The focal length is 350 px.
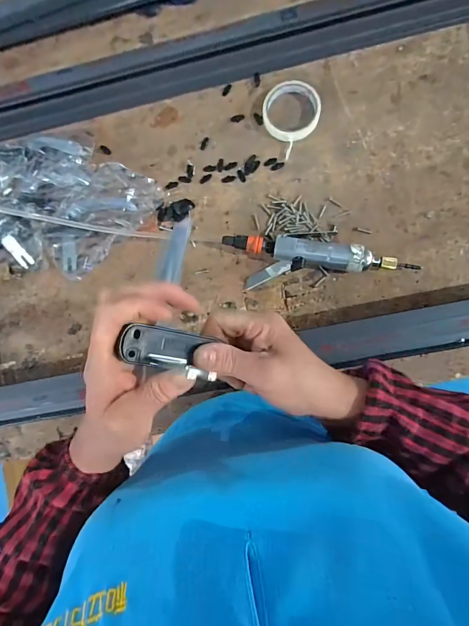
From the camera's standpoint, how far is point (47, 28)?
60.8 centimetres

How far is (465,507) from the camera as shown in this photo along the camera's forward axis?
27.5 cm

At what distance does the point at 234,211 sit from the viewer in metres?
0.58

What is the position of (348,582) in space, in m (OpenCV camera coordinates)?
(0.060, 0.142, 0.189)

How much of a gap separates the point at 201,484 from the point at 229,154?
503 mm

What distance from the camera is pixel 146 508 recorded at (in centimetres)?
25.2

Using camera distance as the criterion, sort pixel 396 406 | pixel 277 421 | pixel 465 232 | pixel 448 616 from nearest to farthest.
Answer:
pixel 448 616
pixel 396 406
pixel 277 421
pixel 465 232

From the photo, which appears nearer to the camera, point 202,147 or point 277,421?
point 277,421

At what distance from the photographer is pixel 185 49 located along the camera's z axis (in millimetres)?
552

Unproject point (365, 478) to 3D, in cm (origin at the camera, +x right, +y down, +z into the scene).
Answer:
(8.8, 11.1, 23.9)

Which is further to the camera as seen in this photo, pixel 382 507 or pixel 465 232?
pixel 465 232

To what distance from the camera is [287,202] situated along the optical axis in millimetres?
567

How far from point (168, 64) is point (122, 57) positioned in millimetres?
73

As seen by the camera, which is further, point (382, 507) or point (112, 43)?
point (112, 43)

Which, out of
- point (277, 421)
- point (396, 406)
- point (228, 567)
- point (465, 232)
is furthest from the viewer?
point (465, 232)

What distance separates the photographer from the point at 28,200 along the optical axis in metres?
0.58

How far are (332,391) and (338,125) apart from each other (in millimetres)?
475

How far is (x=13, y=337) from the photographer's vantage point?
0.62 meters

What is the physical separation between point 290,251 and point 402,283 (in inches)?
7.16

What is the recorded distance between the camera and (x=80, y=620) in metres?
0.21

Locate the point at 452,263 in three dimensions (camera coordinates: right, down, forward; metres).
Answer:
(0.330, -0.075, 0.536)

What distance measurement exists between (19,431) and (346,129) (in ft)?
2.47

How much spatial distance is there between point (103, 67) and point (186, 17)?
18.1cm
